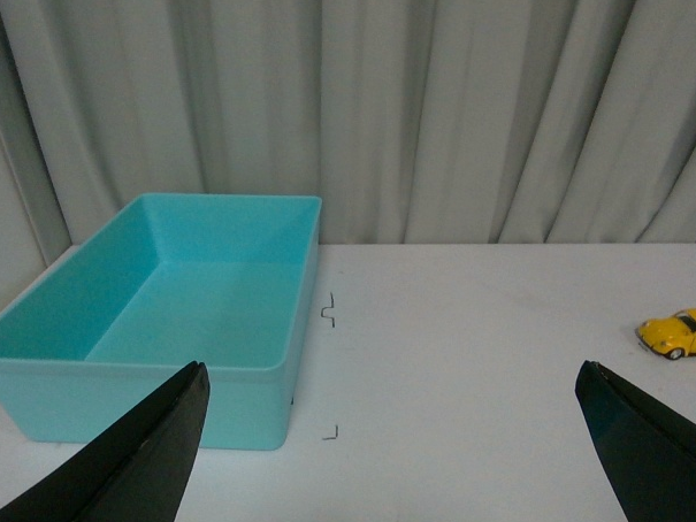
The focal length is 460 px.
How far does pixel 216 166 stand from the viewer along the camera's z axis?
0.582m

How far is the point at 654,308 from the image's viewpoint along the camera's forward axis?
1.869ft

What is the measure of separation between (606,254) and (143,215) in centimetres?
66.0

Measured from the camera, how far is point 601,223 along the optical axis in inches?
24.89

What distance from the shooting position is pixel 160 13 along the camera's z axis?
0.473 m

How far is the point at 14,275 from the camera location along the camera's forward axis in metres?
0.561

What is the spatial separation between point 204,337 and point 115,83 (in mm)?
311

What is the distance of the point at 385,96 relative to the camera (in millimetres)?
532

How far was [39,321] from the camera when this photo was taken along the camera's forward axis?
40.0 centimetres

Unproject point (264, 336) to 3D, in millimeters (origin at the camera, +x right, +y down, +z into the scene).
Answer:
(-91, 81, 495)

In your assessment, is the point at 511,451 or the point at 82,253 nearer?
the point at 511,451

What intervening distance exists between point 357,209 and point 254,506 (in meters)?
0.379

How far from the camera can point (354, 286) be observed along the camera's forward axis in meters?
0.590

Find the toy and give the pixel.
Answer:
(679, 332)

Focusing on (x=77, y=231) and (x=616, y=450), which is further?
(x=77, y=231)

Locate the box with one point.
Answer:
[139,389]

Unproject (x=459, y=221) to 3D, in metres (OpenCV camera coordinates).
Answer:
(0.152, -0.054, 0.627)

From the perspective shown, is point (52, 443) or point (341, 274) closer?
point (52, 443)

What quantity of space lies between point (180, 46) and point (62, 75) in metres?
0.135
